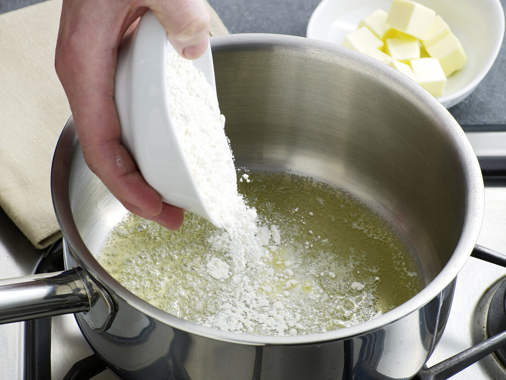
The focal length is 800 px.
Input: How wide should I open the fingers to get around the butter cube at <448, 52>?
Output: 0.02 metres
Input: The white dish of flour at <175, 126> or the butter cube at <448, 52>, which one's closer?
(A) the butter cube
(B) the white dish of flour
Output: (B)
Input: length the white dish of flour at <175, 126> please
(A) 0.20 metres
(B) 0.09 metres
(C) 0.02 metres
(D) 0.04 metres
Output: (B)
